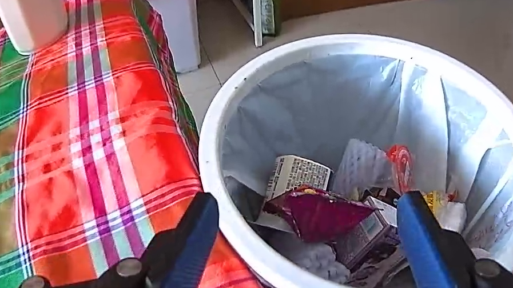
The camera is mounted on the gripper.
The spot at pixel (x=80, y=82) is 0 inches above the table.
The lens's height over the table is 7 inches.
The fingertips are 2 inches off the table.
